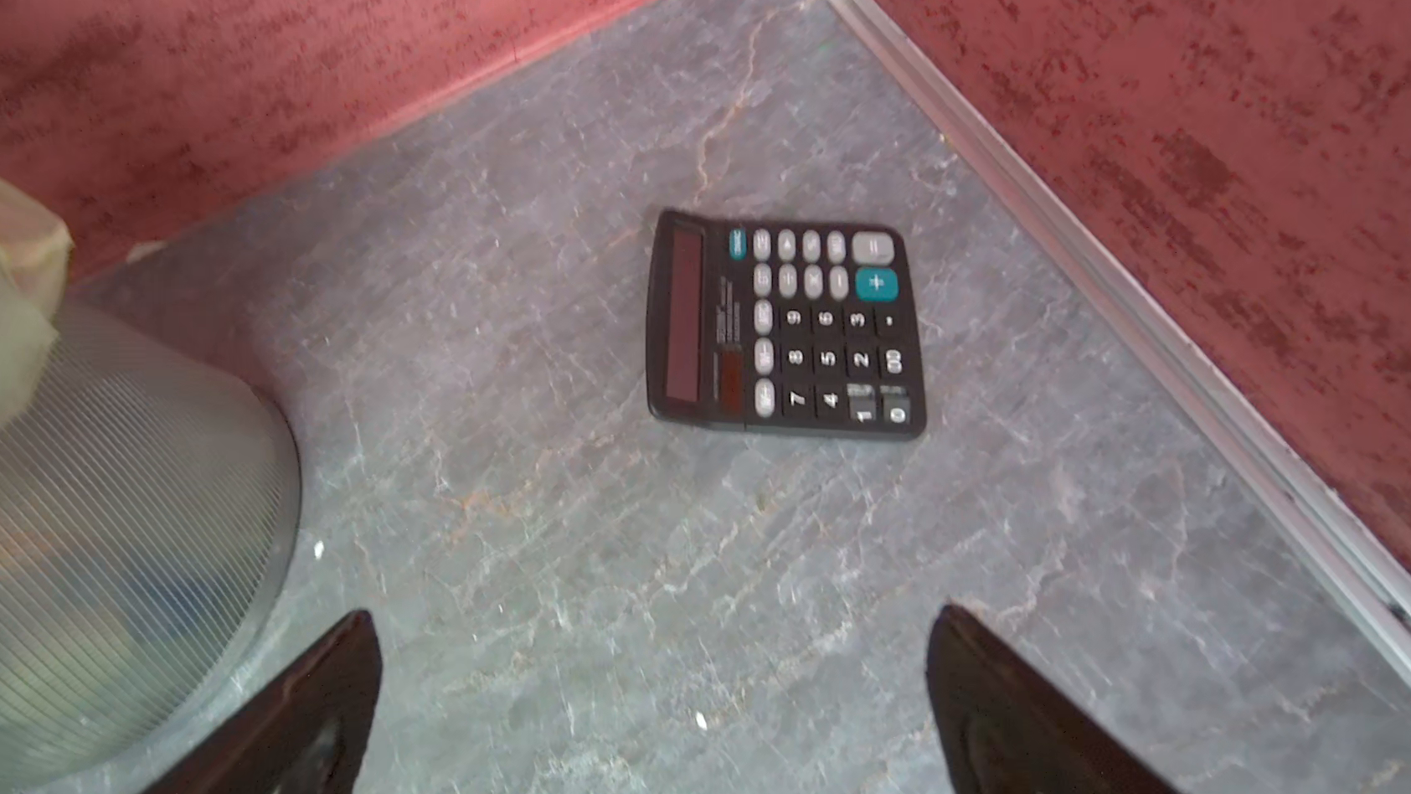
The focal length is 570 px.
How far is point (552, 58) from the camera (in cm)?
45.4
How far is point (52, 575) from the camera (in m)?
0.218
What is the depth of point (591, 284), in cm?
36.8
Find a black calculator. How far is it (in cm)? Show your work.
Location: (780, 323)
Endpoints: (646, 315), (918, 333)
Size in pixels = √((918 - 646)² + (333 - 315)²) = 273 px
True size ≈ 14.6 cm
Depth = focal length · true size / size in pixels = 570 · 14.6 / 273 = 30.5 cm
